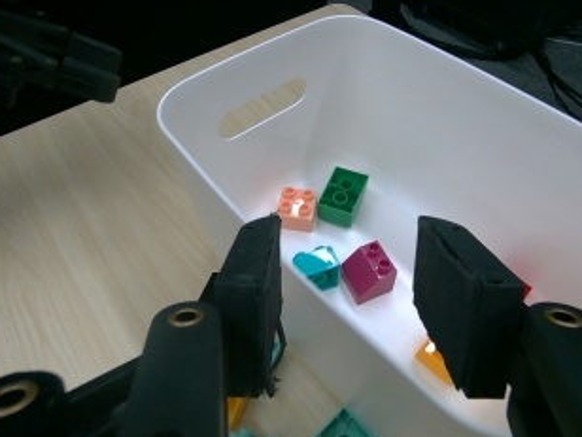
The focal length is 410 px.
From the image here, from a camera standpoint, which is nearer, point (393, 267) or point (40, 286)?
point (393, 267)

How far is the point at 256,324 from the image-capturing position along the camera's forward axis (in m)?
0.073

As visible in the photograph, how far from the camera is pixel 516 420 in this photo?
6.6cm

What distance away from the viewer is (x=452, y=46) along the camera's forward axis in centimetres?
161.3

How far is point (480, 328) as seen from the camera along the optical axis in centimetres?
7.1

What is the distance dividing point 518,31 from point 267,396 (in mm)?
1725

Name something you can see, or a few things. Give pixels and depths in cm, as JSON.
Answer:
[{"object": "salmon brick", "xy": [297, 209], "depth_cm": 35.1}, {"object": "magenta sloped brick", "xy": [369, 271], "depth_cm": 29.9}, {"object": "bin", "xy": [575, 184], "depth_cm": 24.0}, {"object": "green brick", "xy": [344, 195], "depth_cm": 35.0}]

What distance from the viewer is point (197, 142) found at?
0.289 metres

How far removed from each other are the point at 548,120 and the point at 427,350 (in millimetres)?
169

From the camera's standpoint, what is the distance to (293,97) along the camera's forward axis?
1.583 ft

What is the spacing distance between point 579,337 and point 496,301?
0.043 feet

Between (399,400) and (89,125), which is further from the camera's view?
(89,125)

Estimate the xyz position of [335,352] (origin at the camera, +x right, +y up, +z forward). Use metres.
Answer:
(0.022, -0.067, 0.204)

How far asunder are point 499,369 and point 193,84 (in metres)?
0.240

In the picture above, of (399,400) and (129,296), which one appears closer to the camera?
(399,400)

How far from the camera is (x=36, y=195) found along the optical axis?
1.329 ft

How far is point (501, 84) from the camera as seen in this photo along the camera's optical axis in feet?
0.814

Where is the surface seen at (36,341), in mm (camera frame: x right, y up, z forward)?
(-190, -92, 316)
